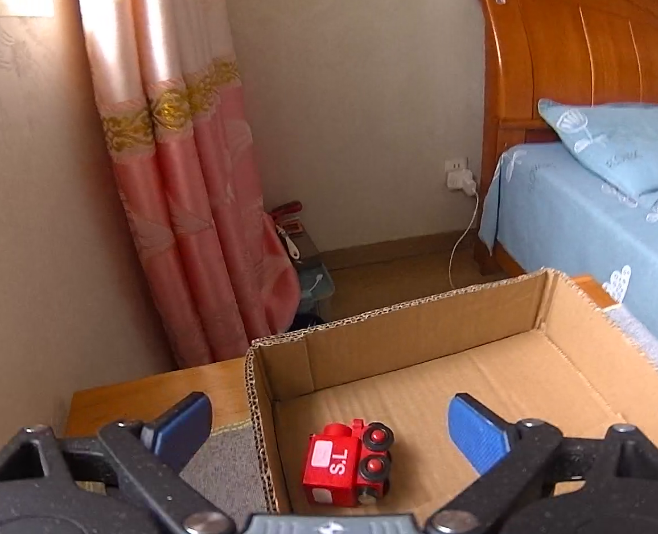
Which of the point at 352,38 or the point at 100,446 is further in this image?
the point at 352,38

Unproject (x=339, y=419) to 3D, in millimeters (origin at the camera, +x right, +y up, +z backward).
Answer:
(7, -107, -286)

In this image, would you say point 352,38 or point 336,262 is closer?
point 352,38

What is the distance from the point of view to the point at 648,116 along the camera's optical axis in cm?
104.2

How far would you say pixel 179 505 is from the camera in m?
0.06

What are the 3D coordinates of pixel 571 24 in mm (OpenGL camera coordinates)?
(746, 770, -1001)

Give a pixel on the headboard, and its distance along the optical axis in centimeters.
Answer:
(609, 48), 103.7 centimeters

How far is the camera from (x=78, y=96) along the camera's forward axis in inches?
18.13

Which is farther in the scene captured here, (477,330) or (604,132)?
(604,132)

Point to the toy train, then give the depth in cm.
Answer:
(348, 464), 22.3 cm

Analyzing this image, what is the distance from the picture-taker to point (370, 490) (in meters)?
0.22

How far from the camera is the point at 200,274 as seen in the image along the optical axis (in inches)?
23.82

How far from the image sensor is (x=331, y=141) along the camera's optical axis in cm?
123.8

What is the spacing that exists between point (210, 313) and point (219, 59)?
51.6 centimetres

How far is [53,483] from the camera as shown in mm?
60

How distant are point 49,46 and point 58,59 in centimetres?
2.7

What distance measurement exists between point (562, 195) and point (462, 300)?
763 mm

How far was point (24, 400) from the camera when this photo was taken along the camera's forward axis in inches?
10.53

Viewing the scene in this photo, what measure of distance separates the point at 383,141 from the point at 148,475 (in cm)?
128.9
